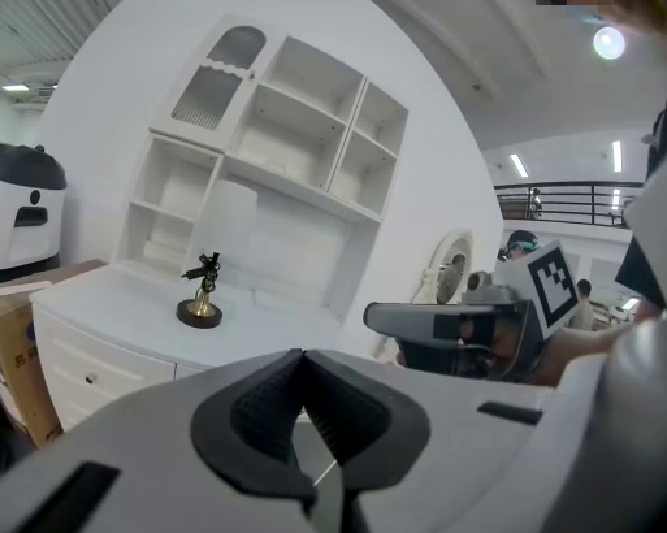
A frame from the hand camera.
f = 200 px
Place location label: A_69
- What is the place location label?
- The place location label is A_69.
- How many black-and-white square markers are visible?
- Just one
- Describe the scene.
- A gripper's dark jaws point toward a white cabinet with open shelves and a counter, where a lamp with a white shade and a dark and brass base stands. On the right, a hand holds another gripper device with a black-and-white square marker on it. Behind are people, a railing on an upper level and bright ceiling lights.
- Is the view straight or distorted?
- Tilted, with wide-angle distortion
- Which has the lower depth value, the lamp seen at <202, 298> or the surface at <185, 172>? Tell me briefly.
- The closer one is the lamp seen at <202, 298>.
